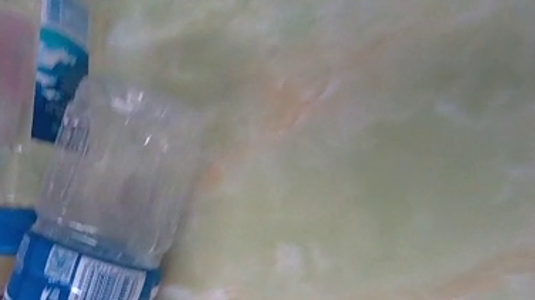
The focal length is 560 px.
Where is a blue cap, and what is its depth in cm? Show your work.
Pixel: (7, 226)
Edges: (11, 208), (11, 255)
Size in the image = 255 - 208 = 47 px
Actual size ~ 2.3 cm
Depth = focal length * actual size / size in the image = 560 * 2.3 / 47 = 27.4 cm
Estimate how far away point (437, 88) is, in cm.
22.1
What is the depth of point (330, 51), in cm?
24.9
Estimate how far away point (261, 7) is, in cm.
27.4
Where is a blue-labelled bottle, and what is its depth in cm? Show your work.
Pixel: (121, 169)
Edges: (21, 247), (154, 292)
Size in the image = sqrt((154 - 21)**2 + (292 - 247)**2) = 140 px
Actual size ~ 6.0 cm
Depth = focal length * actual size / size in the image = 560 * 6.0 / 140 = 24.0 cm
